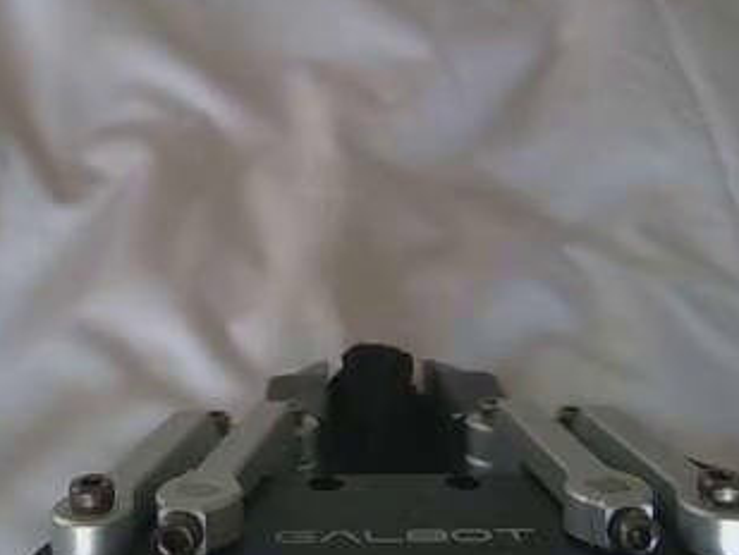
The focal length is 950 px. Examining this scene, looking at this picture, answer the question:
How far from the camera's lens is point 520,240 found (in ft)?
1.010

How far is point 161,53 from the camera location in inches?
12.23

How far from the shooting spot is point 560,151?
0.358m

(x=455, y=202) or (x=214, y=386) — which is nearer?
(x=214, y=386)

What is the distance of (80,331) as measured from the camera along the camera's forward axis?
228 mm

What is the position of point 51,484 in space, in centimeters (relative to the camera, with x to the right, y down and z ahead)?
(-6.5, 4.2, 19.4)

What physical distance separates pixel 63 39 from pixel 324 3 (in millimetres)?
109

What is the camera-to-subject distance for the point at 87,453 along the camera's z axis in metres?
0.200

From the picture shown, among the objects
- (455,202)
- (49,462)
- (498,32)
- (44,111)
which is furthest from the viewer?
(498,32)

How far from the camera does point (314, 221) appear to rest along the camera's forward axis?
27.2cm

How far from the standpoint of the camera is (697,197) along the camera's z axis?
0.365m

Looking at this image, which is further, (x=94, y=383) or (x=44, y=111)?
(x=44, y=111)

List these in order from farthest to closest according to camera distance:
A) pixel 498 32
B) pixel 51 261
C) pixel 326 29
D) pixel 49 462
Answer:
pixel 498 32, pixel 326 29, pixel 51 261, pixel 49 462

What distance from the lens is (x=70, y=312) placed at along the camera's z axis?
23.4 centimetres

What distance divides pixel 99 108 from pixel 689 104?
260 millimetres

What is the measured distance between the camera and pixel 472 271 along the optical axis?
0.283 meters

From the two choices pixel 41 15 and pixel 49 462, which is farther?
pixel 41 15

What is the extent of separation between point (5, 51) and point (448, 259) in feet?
0.504

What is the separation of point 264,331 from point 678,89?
0.884 ft

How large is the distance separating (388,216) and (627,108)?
0.159 meters

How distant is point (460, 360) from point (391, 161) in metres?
0.087

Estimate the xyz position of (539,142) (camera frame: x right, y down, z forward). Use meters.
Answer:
(0.064, -0.052, 0.358)

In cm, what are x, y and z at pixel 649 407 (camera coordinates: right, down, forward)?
(7.5, 3.5, 26.4)
